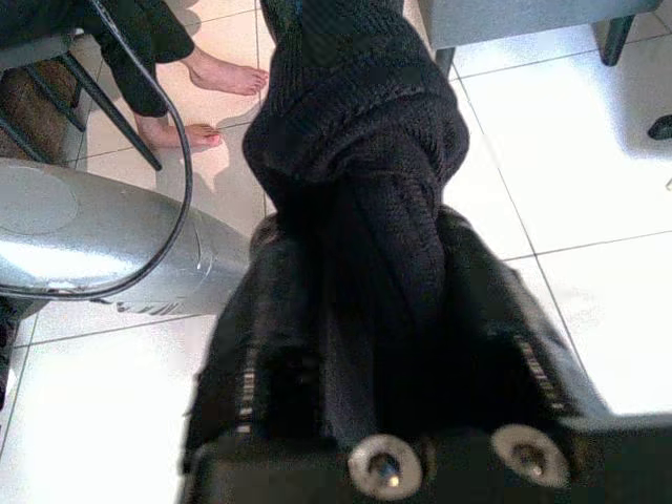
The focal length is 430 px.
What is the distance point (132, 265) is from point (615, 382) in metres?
0.809

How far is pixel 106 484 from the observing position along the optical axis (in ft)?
2.603

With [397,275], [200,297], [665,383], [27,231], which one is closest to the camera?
[397,275]

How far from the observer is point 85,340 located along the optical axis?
93.6 cm

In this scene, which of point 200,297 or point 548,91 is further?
point 548,91

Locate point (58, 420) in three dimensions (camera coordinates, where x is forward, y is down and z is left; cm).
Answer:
(86.4, 35.7, 57.5)

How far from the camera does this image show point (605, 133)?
0.949 meters

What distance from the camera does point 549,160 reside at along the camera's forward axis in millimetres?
943

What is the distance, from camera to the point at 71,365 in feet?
2.995

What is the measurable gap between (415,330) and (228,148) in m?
1.126

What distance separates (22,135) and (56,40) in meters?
0.388

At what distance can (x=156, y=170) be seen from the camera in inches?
44.01

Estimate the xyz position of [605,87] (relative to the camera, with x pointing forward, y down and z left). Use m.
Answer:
(1.002, -0.385, -0.646)

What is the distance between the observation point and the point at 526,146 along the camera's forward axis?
3.173 ft

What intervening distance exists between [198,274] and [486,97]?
37.85 inches

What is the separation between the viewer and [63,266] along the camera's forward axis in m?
0.249

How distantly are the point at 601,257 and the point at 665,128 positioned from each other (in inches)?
13.15

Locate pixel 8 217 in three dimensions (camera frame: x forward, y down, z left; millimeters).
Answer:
(233, -17, 183)

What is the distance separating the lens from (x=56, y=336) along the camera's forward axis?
96.2 centimetres

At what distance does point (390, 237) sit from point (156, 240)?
0.841ft

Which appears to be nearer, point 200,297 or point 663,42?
point 200,297

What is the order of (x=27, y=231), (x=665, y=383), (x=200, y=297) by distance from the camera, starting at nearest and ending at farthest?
(x=27, y=231)
(x=200, y=297)
(x=665, y=383)

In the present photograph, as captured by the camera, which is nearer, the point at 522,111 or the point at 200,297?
the point at 200,297
